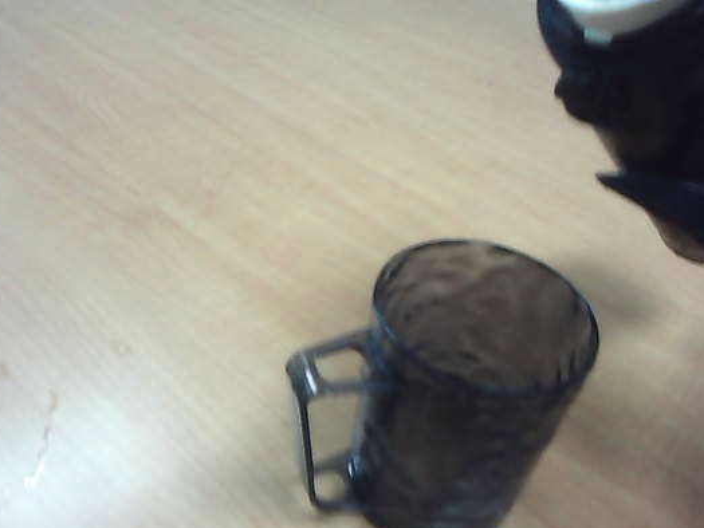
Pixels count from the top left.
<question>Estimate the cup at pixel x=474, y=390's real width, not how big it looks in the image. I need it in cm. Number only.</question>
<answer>7.8</answer>
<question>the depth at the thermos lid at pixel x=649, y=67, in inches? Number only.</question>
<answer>6.4</answer>
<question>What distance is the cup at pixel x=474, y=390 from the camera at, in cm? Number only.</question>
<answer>17.6</answer>
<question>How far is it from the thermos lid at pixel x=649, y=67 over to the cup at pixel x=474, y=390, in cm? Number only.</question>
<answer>9.9</answer>
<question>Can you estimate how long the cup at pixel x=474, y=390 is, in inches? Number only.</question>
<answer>4.7</answer>
